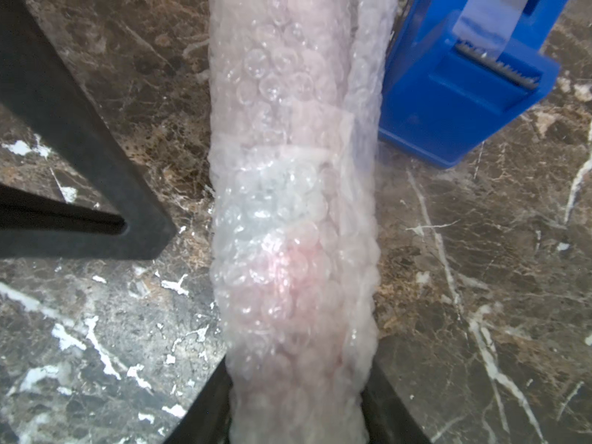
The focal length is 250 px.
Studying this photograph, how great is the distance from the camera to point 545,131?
0.522ft

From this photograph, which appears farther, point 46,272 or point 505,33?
point 46,272

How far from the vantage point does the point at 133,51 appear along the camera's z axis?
14.5 cm

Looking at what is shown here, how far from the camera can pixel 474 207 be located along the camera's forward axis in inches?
6.02

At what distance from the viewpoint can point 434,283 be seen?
148 mm

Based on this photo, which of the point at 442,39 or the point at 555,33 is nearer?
the point at 442,39

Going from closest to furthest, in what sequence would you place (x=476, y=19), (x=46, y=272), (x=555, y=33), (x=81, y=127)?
(x=81, y=127), (x=476, y=19), (x=46, y=272), (x=555, y=33)

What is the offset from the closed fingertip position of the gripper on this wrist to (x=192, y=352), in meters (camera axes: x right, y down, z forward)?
(-0.058, 0.016, 0.042)

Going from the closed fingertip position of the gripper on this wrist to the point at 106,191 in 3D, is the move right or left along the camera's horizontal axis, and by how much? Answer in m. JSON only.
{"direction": "left", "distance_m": 0.056}

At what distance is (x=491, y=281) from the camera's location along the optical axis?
0.151 m

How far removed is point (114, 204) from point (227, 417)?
2.68 inches

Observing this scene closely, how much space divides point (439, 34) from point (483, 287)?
13.3 centimetres

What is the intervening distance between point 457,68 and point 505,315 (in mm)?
138

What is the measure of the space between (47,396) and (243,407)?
0.136 meters

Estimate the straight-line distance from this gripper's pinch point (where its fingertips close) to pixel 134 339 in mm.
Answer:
98

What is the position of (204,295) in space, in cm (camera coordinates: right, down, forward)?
(-5.1, 3.8, 13.9)

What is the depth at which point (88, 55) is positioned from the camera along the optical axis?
143 mm

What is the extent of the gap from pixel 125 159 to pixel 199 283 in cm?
8.1

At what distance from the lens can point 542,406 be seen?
0.485ft

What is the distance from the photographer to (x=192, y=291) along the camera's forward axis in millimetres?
139

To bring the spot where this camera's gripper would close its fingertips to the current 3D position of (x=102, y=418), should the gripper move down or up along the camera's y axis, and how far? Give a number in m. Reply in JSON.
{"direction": "down", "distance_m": 0.047}

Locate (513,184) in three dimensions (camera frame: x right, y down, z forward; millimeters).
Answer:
(137, -22, 155)

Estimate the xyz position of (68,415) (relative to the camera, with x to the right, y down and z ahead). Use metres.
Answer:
(-0.120, 0.095, 0.132)

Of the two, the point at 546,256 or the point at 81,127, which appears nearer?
the point at 81,127

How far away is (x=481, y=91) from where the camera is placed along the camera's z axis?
9.5 cm

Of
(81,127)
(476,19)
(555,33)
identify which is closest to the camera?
(81,127)

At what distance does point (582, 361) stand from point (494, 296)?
0.066 m
